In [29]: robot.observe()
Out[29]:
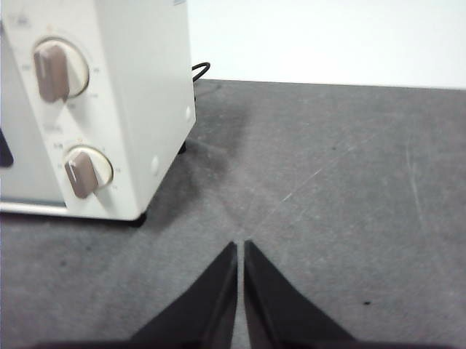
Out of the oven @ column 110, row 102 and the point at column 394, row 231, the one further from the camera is the point at column 394, row 231.
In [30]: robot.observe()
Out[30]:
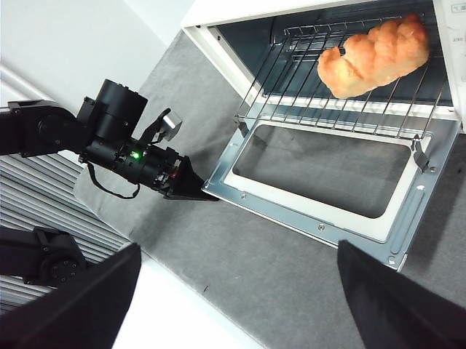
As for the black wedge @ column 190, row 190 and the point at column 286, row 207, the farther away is the black wedge @ column 190, row 190.
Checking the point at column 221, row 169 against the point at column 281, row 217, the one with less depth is the point at column 281, row 217.
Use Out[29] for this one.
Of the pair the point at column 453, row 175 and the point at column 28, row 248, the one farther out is the point at column 453, row 175.
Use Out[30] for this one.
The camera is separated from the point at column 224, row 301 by 0.423 m.
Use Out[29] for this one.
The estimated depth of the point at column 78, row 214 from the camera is 0.282 m.
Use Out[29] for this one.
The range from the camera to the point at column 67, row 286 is 0.255 m.
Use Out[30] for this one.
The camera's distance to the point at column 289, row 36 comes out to 0.500 m.
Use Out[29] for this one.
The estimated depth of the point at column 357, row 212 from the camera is 0.332 m.
